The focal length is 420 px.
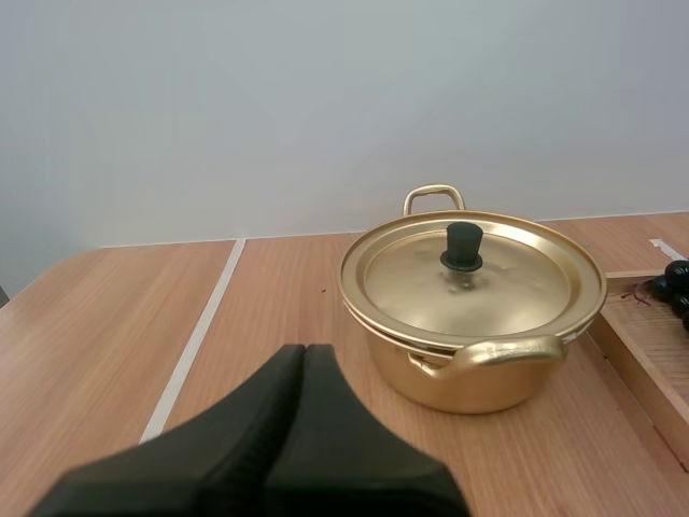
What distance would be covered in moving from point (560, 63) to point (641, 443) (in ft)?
1.113

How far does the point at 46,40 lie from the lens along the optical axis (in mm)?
393

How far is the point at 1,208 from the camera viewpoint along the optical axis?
48.8 cm

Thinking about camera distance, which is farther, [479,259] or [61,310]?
[61,310]

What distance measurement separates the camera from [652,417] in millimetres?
251

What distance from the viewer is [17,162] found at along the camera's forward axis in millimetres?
457

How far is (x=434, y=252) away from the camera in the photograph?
11.80 inches

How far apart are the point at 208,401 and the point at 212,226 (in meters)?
0.257

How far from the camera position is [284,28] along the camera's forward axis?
1.274 feet

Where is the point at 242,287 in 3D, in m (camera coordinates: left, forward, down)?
(0.109, 0.416, 0.029)

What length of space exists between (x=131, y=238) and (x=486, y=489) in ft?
1.539

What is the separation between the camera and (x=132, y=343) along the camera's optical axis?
35.3 centimetres

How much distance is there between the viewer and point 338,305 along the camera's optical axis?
37.9 cm

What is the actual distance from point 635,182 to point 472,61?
9.30 inches

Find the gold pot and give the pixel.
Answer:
[474,377]

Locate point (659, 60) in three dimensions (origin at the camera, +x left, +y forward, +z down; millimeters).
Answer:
(-296, 400, -190)

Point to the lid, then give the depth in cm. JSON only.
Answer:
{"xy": [506, 291], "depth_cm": 25.6}

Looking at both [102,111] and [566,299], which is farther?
[102,111]

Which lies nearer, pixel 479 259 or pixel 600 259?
pixel 479 259
